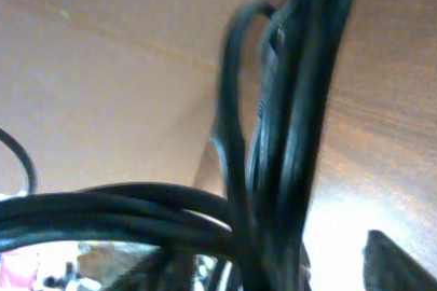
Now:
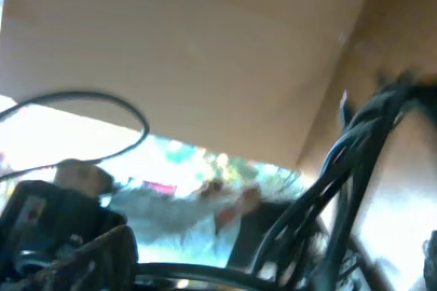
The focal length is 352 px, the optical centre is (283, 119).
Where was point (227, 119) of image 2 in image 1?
[101, 165]
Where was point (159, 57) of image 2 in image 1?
[4, 98]
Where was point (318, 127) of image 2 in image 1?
[208, 164]
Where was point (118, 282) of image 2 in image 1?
on the gripper
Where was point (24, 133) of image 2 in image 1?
out of view
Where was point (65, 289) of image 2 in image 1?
on the gripper
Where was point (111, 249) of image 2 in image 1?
on the gripper
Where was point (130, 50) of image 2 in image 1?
out of view
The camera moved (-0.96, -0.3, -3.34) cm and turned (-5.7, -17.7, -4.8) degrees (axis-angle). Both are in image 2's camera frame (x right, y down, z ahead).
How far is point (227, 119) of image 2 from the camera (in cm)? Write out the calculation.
Same point in image 1: (101, 165)
Lens distortion: small
With the camera's turn undone = (101, 165) rotated by (5.7, 17.7, 4.8) degrees = (222, 117)
Shift in x = 222 - 227 = -5 px, too small to triangulate
Depth: about 91.9 cm
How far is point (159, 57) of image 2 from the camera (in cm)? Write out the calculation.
Same point in image 1: (4, 98)
Lens distortion: small
With the camera's turn undone = (4, 98) rotated by (5.7, 17.7, 4.8) degrees = (151, 53)
Shift in x = 151 - 159 = -8 px, too small to triangulate
Depth: about 83.8 cm
